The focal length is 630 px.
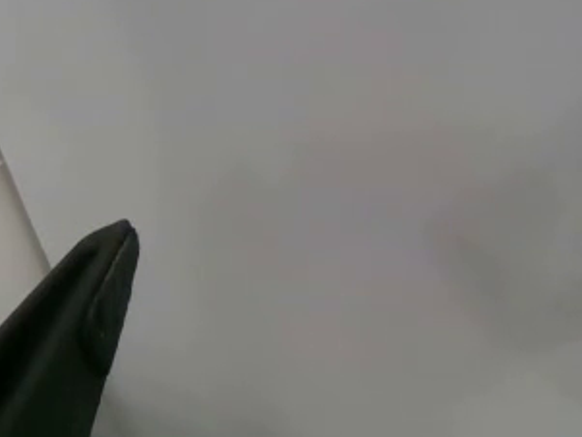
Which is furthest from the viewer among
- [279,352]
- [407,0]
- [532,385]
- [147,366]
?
[147,366]

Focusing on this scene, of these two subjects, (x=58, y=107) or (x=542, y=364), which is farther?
(x=58, y=107)

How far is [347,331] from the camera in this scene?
0.936 ft

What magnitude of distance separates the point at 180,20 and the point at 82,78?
76 mm

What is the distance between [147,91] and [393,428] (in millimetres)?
197

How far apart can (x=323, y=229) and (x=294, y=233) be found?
0.017 metres

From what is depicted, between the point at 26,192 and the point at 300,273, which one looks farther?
the point at 26,192

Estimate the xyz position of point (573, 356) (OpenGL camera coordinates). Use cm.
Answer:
(10.2, -5.0, -22.0)

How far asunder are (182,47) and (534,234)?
0.142 meters

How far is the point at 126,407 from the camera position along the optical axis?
1.708 ft

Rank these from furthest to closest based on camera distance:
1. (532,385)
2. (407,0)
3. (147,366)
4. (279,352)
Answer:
(147,366), (279,352), (532,385), (407,0)

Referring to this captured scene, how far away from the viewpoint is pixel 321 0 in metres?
0.195

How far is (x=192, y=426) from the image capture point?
457mm

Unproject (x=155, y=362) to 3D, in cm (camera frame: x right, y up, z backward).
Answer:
(-9.1, -9.8, -42.9)

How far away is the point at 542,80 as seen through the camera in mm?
171

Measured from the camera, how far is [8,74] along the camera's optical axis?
1.052 feet

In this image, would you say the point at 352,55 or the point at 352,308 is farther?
the point at 352,308

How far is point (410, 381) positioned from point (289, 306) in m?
0.067

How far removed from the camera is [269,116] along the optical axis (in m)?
0.235

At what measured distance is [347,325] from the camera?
11.12 inches

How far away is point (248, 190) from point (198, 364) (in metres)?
0.167

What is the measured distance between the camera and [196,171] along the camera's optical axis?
0.279m

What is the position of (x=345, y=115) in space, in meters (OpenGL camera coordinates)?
(0.018, 0.035, -0.215)
